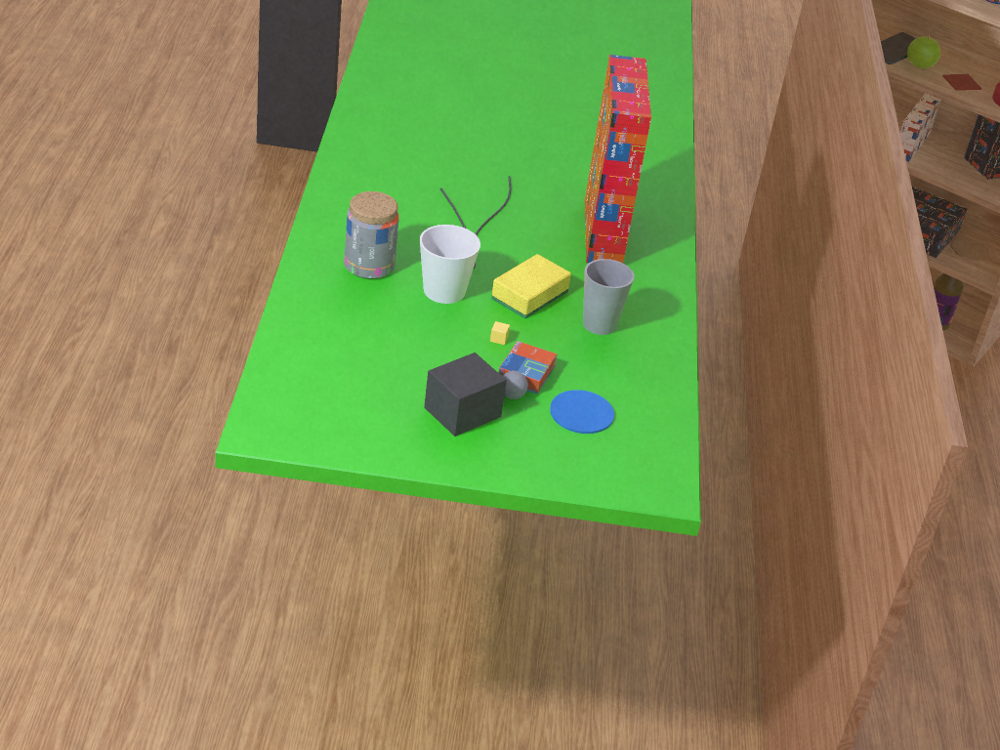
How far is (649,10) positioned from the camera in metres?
3.313

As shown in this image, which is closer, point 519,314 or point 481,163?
point 519,314

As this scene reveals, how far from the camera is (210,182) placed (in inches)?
163.03

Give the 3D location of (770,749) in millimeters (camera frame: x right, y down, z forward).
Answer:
(473, 654, 2857)

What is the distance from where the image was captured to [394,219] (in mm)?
2434

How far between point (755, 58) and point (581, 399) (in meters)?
2.977

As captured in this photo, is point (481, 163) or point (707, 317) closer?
point (481, 163)

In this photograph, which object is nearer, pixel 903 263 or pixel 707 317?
pixel 903 263

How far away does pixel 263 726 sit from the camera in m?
2.828

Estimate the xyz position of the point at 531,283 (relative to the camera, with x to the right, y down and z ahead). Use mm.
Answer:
(48, -137, 2454)

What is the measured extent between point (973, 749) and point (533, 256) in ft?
4.148

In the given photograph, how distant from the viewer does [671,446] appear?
2.251 m

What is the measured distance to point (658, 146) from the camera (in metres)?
2.887

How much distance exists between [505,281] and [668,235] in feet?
1.162

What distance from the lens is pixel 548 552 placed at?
3240 mm

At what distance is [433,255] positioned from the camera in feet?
7.839

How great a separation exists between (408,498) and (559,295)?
3.097 ft
